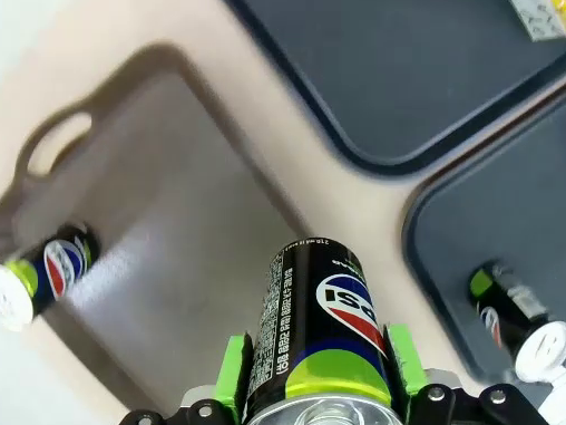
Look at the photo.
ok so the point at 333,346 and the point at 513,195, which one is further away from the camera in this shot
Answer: The point at 513,195
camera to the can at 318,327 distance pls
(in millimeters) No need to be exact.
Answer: 134 mm
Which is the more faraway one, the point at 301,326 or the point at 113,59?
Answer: The point at 113,59
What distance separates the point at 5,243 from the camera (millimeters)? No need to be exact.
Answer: 352 mm
